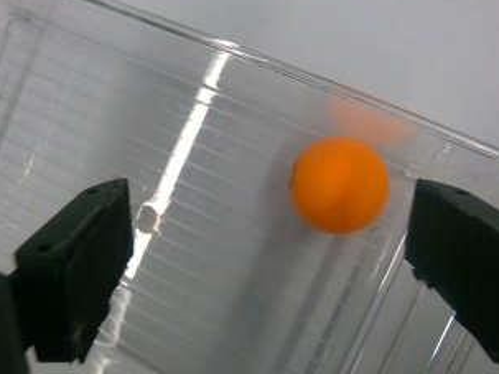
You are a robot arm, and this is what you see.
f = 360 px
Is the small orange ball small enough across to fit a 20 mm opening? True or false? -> false
